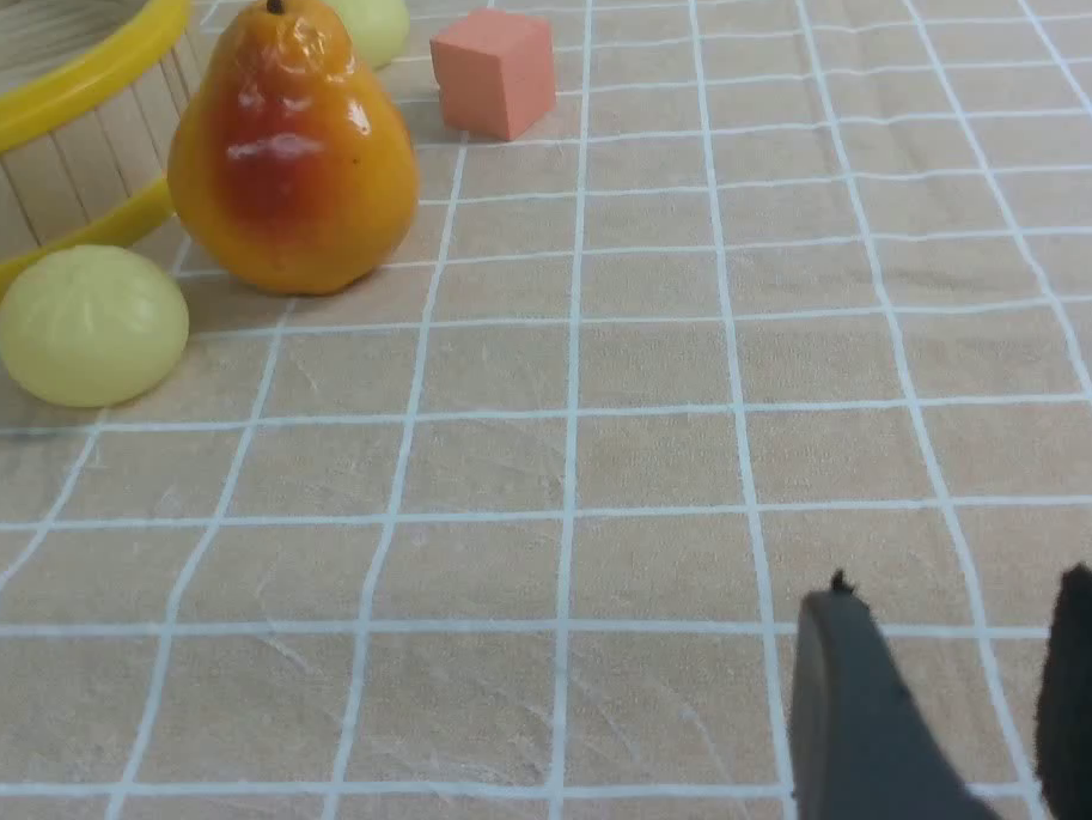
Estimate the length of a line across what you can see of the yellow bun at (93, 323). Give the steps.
Physical span ≈ 4.9 cm
Opposite edges: (93, 246), (93, 407)
Span in the image = 407 - 246 = 161 px
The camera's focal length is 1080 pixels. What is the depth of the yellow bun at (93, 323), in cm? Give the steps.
Depth = focal length · physical span / span in the image = 1080 · 4.9 / 161 = 32.9 cm
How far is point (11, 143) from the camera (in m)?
0.356
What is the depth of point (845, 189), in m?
0.381
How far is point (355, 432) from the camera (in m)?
0.315
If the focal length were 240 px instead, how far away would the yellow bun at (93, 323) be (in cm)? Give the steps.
Depth = focal length · physical span / span in the image = 240 · 4.9 / 161 = 7.3 cm
